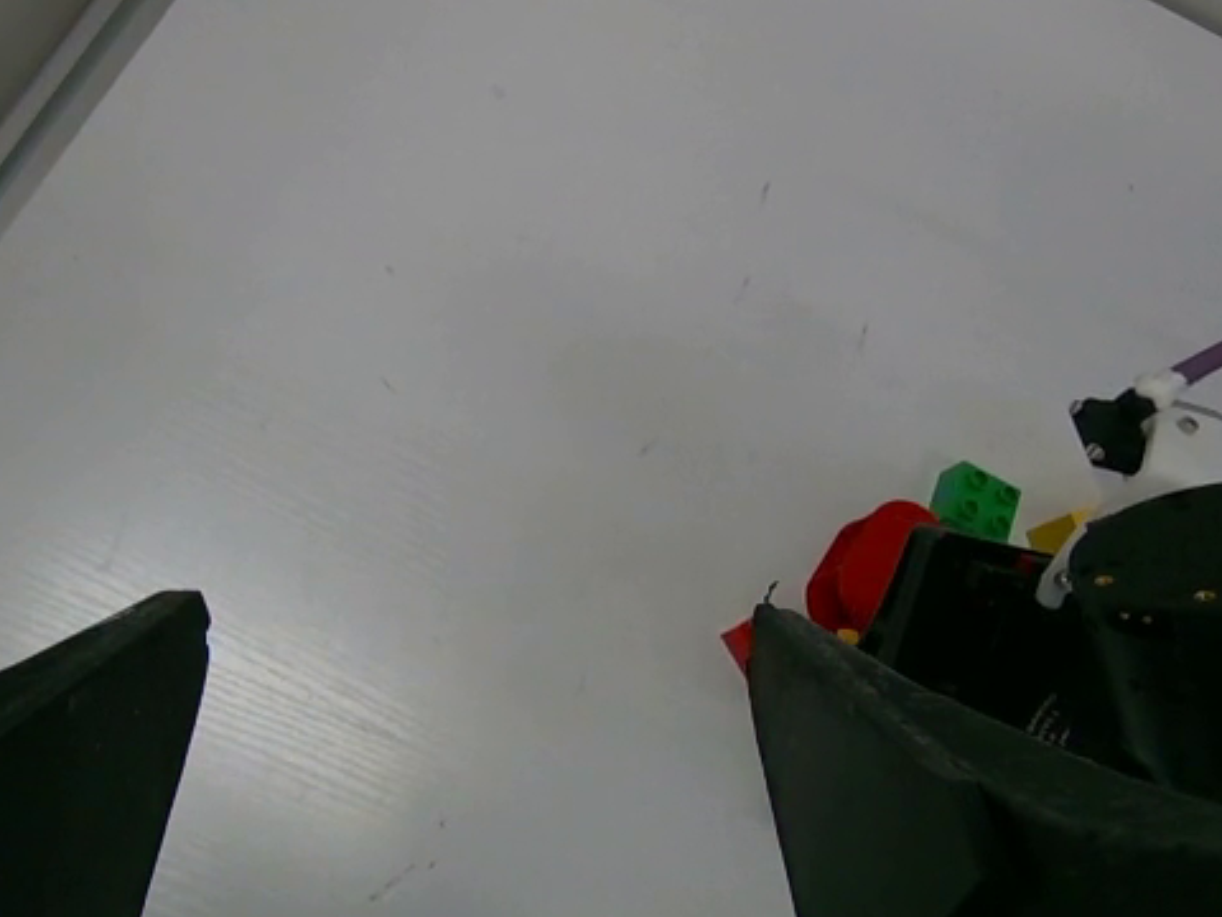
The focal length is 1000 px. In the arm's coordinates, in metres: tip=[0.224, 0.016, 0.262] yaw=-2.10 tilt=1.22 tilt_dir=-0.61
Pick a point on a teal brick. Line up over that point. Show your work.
Teal brick: pixel (978, 503)
Spot straight below the gripper: (359, 759)
Offset right in the picture ≈ 0.268 m
Offset up in the picture ≈ 0.116 m
Picture right, in the arm's axes = (cos(yaw), sin(yaw)) = (cos(-2.10), sin(-2.10)) = (-0.505, -0.863)
Picture up, in the arm's axes = (-sin(yaw), cos(yaw)) = (0.863, -0.505)
Move = offset right × picture right + offset up × picture up = 0.268 × (-0.505, -0.863) + 0.116 × (0.863, -0.505) = (-0.035, -0.290) m
Goal = tip + move = (0.224, 0.016) + (-0.035, -0.290) = (0.189, -0.274) m
Length of the move = √((-0.035)² + (-0.290)²) = 0.292 m
Lined up before the move (within 0.02 m)? 0.292 ≥ 0.02, so no
